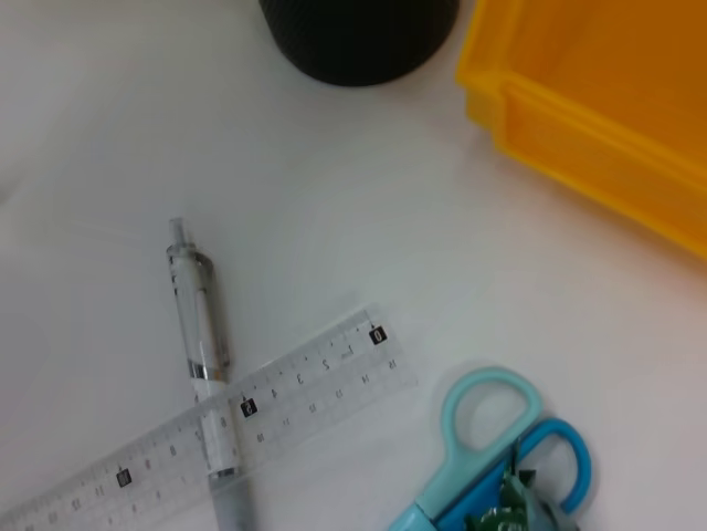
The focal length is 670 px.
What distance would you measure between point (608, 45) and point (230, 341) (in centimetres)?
18.0

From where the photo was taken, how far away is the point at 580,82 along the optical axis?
0.254m

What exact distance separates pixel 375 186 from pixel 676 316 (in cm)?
11.4

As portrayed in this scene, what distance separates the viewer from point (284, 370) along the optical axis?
22.5 cm

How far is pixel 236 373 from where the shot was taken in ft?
0.782

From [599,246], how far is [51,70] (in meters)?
0.235

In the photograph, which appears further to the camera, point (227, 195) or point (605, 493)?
point (227, 195)

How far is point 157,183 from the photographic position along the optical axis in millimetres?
265

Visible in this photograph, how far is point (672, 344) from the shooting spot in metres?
0.224

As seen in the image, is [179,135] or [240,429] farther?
[179,135]

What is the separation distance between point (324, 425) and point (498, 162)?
0.379ft

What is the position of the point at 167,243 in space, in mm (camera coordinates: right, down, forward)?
(-74, -9, 257)

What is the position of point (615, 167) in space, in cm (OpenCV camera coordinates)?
(7.4, -2.9, 19.7)

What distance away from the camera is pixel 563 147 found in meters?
0.204

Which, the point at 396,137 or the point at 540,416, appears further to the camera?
the point at 396,137

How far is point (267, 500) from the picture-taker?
22.5cm

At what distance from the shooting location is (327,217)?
252 mm
